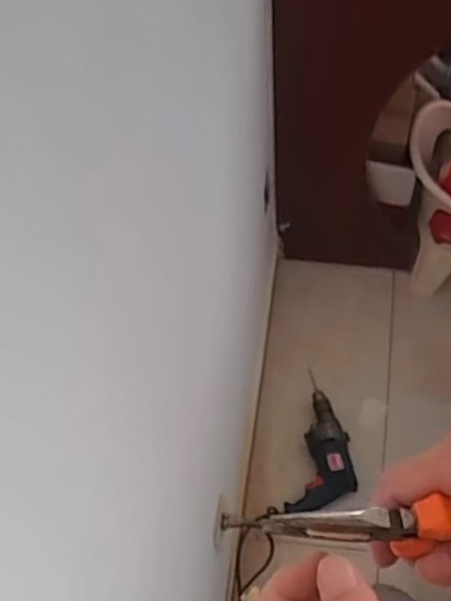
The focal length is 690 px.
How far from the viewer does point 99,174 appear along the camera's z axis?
1845mm

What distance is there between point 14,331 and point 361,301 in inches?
34.21

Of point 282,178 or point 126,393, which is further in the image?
point 282,178

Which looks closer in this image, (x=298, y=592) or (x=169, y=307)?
(x=298, y=592)

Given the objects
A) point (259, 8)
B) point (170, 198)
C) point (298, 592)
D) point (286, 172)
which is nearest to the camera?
point (298, 592)

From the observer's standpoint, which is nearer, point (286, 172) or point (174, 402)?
point (174, 402)

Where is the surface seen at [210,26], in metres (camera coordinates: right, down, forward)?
(-0.019, -0.542, 1.598)

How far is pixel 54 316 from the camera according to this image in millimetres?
1793

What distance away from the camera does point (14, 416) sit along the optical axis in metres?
1.73

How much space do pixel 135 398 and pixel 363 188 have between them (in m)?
0.91

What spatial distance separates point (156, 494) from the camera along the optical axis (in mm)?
1772

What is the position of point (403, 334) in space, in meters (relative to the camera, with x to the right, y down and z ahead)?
(0.460, 0.089, 1.769)

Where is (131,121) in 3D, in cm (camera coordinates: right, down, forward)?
(-20.8, -39.6, 179.1)

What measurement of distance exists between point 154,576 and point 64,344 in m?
0.63

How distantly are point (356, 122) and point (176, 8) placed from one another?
49.7cm

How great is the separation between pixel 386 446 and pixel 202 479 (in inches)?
20.12

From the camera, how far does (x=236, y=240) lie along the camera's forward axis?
5.965 ft

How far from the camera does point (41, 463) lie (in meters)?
1.71

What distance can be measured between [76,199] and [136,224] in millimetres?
151

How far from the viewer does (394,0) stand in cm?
138.7

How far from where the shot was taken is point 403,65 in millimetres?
1619

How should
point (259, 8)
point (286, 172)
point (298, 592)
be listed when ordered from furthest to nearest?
1. point (286, 172)
2. point (259, 8)
3. point (298, 592)

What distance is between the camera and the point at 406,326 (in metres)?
1.77
